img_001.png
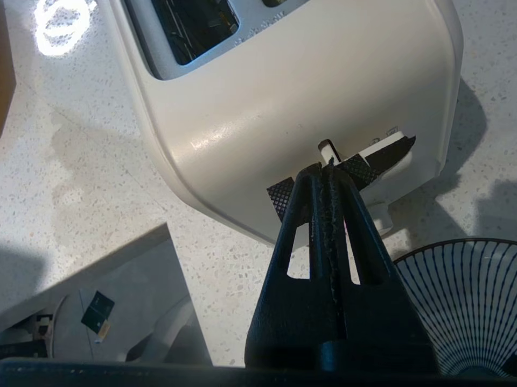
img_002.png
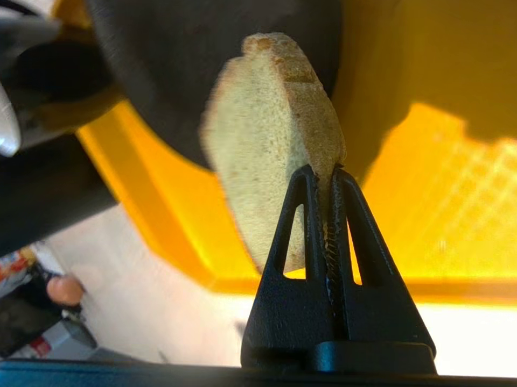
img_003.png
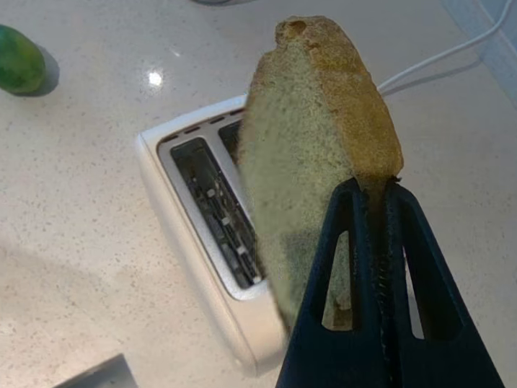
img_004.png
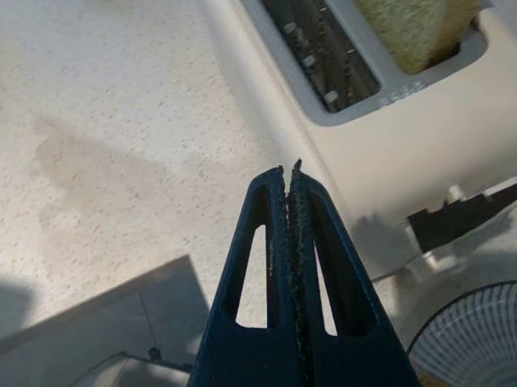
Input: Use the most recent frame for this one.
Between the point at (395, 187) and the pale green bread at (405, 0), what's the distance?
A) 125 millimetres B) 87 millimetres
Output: B) 87 millimetres
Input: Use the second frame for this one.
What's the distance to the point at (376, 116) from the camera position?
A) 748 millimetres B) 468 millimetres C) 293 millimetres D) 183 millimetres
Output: D) 183 millimetres
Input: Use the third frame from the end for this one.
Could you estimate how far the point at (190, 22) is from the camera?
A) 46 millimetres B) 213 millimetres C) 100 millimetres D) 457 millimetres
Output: B) 213 millimetres
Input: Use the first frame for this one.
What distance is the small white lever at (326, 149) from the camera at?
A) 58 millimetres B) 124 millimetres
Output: B) 124 millimetres
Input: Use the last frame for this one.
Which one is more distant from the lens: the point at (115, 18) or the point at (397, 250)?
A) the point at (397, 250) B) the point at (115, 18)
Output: B) the point at (115, 18)
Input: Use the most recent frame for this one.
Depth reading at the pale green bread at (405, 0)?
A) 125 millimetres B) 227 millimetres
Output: B) 227 millimetres
